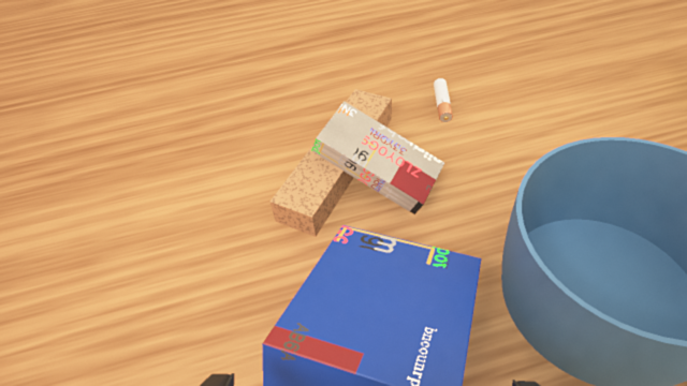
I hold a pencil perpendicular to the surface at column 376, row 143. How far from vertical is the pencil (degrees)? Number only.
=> 22
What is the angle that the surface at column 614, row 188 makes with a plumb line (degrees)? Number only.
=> 4
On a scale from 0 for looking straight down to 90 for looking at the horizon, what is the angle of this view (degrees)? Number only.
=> 41
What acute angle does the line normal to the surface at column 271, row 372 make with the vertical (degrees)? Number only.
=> 68
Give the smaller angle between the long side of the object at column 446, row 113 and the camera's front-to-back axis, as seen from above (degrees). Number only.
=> 5
